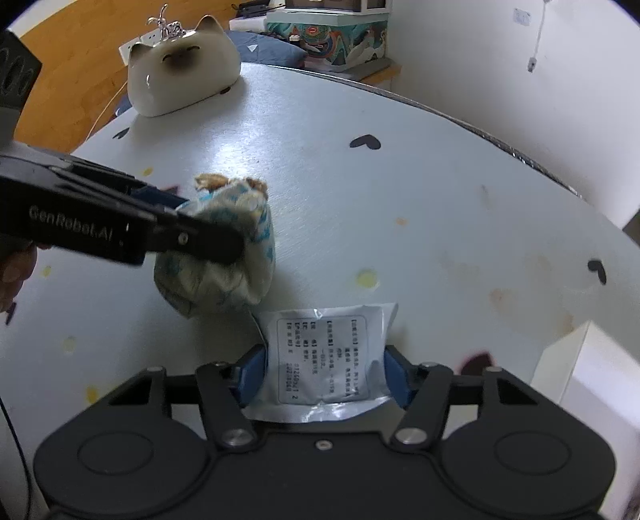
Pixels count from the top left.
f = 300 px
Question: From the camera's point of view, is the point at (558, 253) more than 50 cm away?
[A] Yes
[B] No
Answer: B

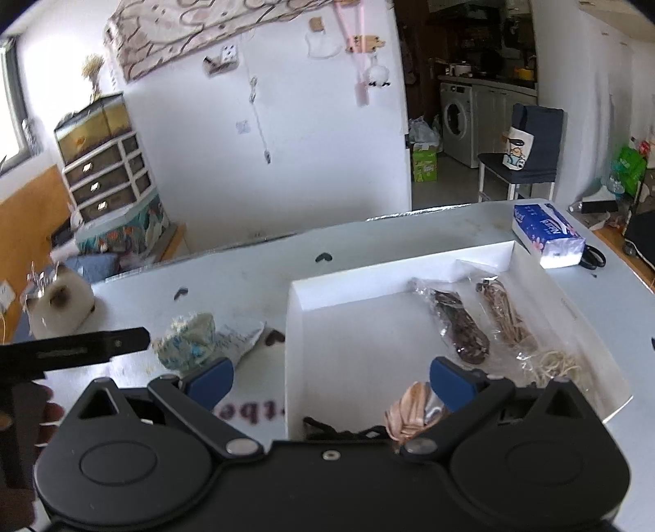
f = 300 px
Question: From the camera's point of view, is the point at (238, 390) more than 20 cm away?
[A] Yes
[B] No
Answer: A

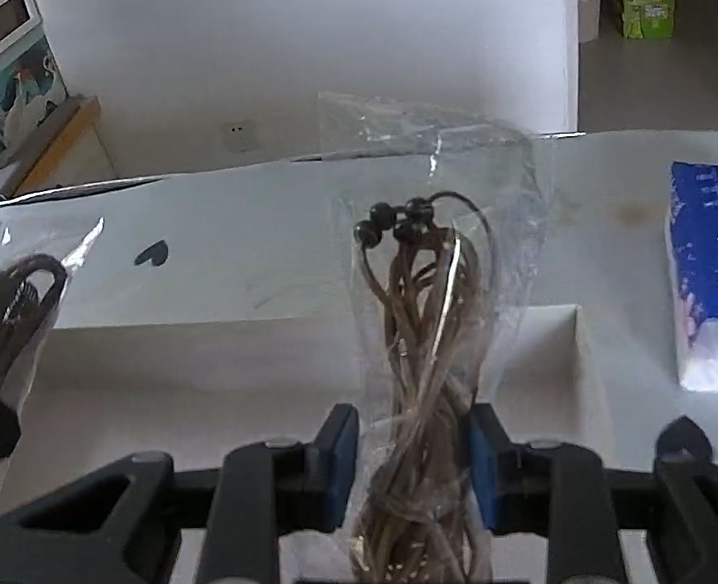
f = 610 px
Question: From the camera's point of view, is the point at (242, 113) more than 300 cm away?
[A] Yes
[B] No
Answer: B

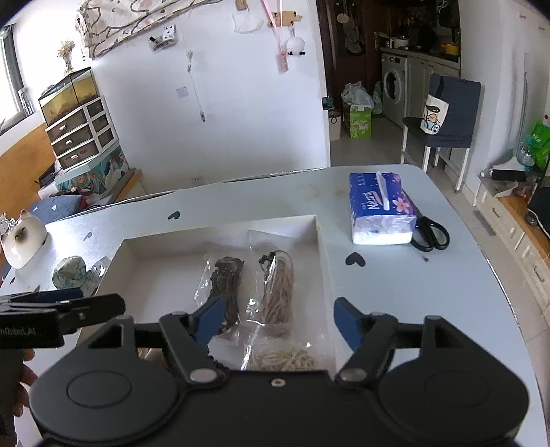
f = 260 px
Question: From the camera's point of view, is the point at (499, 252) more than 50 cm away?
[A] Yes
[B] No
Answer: A

